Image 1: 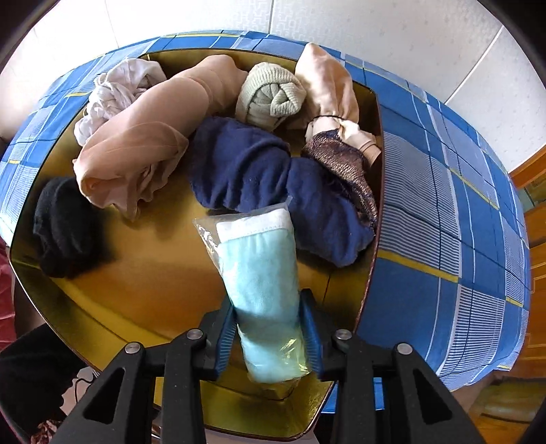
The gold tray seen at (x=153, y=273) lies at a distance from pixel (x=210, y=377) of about 10.8cm.
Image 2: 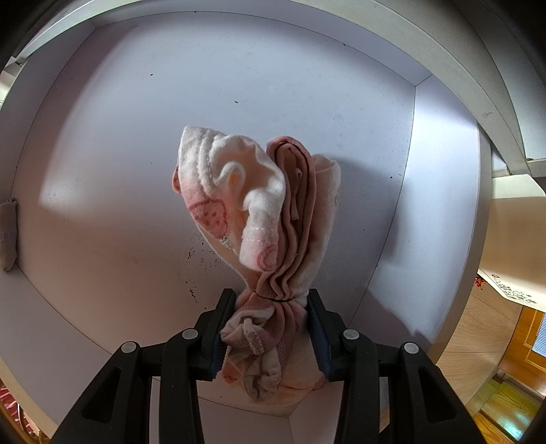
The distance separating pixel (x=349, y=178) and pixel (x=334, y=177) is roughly 5.7cm.
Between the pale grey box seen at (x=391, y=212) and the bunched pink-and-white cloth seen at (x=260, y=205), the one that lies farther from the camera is the pale grey box.
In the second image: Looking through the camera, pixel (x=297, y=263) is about 9.0cm away.
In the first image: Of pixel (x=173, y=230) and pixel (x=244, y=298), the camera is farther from pixel (x=173, y=230).
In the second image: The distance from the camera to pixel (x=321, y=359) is 7.4cm.
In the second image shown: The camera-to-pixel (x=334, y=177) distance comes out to 9.0cm.
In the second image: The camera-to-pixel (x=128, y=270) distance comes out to 12.8cm.
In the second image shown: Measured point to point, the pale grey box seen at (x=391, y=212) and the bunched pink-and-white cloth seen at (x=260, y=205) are 11.9cm apart.
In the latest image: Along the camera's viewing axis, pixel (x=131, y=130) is 12.3cm out.
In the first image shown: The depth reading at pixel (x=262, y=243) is 9.1cm.
